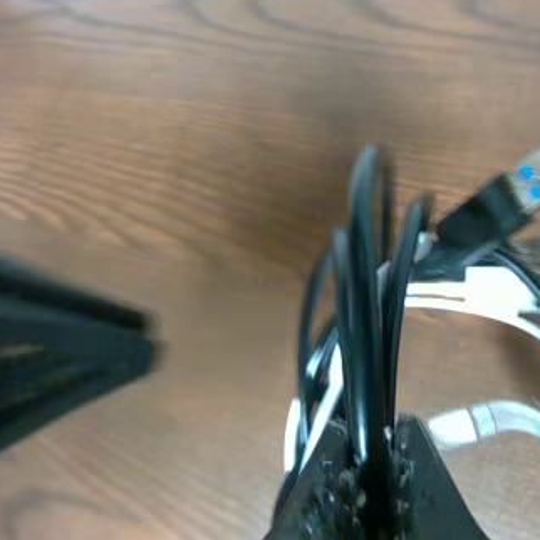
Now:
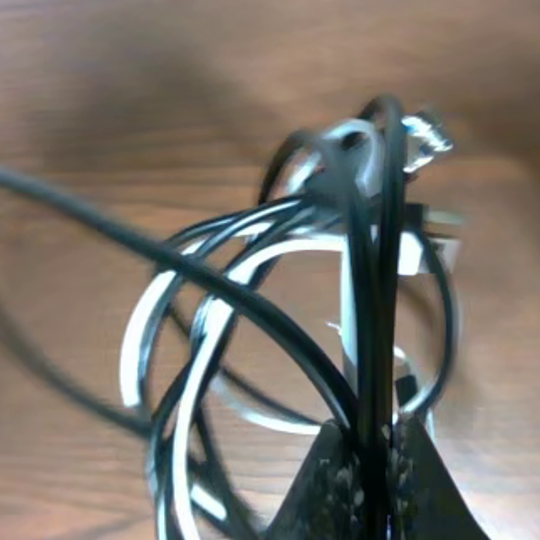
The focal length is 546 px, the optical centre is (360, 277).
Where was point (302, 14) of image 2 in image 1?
out of view
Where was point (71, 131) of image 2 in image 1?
[298, 173]
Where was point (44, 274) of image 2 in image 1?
[231, 301]
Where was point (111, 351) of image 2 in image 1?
[268, 404]
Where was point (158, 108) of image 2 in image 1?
[389, 178]
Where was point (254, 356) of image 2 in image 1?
hidden
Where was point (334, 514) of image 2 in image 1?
on the gripper
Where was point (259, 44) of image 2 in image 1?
[512, 145]
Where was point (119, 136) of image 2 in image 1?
[343, 193]
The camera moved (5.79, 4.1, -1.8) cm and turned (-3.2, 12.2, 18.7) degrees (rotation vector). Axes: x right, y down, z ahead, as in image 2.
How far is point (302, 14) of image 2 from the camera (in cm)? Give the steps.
Same point in image 1: out of view, so can't triangulate
Depth ≈ 36.9 cm
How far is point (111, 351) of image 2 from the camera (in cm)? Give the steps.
Same point in image 1: (268, 404)
Lens distortion: small
Without the rotation = (268, 404) rotated by (3.2, -12.2, -18.7) degrees = (190, 421)
Disparity in x = 190 - 111 = 79 px
Pixels from centre = 190 - 360 = -170 px
Depth = (focal length · move right - pixels from centre · move ahead) / disparity = (546 · 5.79 - (-170) · (-1.8)) / 79 = (3161.34 - 306) / 79 = 2855.34 / 79 = 36.1 cm
